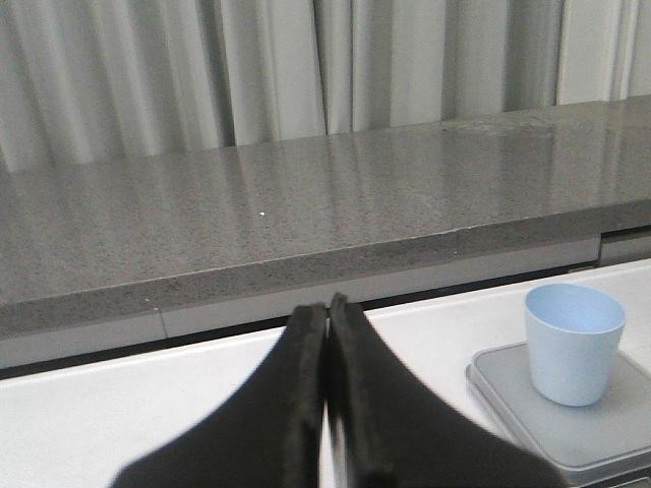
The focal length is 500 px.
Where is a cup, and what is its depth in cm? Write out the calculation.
Position in the image: (575, 320)
Edge pixels: (575, 285), (575, 406)
Span in pixels = 406 - 285 = 121 px
Real span ≈ 10.0 cm
Distance from the camera = focal length * real span / span in pixels = 500 * 10.0 / 121 = 41.3 cm
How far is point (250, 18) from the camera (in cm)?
108.9
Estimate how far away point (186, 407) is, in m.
0.518
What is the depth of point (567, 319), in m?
0.443
